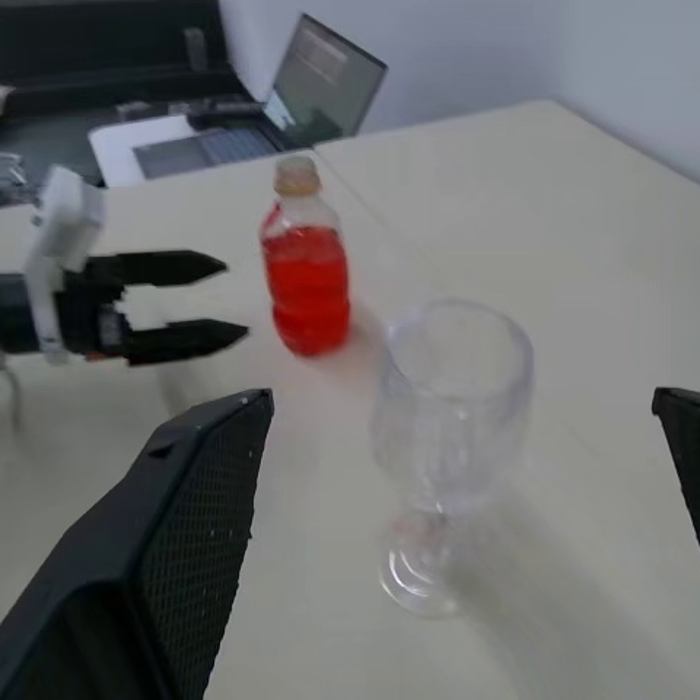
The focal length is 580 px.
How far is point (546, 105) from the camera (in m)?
0.85
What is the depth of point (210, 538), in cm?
7.5
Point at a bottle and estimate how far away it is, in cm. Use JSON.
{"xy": [301, 239], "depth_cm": 39.0}
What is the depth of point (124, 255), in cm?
38.3
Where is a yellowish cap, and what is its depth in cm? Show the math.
Position in the image: (298, 175)
Opposite edges: (276, 176), (318, 176)
Size in the image = 318 − 276 = 42 px
Real size ≈ 2.8 cm
Distance = focal length × real size ÷ size in the image = 580 × 2.8 ÷ 42 = 38.7 cm
